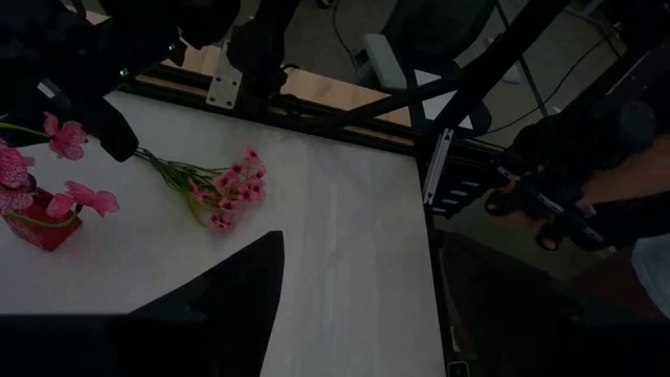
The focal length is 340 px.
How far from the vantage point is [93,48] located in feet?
0.984

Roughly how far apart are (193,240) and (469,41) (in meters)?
1.413

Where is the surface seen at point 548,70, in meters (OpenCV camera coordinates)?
(1.760, -1.012, 2.805)

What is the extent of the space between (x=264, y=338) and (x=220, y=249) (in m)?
0.446

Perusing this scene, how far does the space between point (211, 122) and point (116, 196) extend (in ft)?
0.671

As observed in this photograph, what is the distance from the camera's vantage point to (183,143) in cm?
57.3

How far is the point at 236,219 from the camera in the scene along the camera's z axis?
1.743 ft

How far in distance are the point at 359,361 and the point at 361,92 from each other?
1.853 ft

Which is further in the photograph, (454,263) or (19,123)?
(19,123)

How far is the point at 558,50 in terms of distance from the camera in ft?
10.155

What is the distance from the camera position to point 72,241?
446mm

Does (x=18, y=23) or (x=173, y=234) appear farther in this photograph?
(x=173, y=234)

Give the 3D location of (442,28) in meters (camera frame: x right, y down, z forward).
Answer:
(0.419, -0.651, 1.346)

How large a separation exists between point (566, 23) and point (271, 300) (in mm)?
4568

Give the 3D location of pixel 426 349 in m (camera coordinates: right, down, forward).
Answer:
(0.137, 0.242, 0.519)

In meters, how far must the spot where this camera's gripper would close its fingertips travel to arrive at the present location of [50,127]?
0.318

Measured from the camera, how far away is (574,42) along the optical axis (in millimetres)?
3326

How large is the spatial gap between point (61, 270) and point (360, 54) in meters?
1.079

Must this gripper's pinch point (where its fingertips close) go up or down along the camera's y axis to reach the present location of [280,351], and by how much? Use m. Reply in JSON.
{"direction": "down", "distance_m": 0.197}

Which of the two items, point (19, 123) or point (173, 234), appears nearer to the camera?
point (19, 123)

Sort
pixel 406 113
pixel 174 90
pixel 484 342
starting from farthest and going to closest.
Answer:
pixel 406 113
pixel 174 90
pixel 484 342

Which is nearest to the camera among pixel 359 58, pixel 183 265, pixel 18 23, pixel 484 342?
pixel 484 342

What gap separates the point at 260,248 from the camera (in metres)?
0.090

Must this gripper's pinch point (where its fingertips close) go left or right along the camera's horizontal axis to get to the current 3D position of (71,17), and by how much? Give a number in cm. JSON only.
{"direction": "left", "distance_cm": 22.8}

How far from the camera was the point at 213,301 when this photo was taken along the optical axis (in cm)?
6.2

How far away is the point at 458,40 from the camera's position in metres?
1.406

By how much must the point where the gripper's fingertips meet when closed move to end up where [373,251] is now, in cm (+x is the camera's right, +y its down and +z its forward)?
(5.1, 8.3, 47.0)
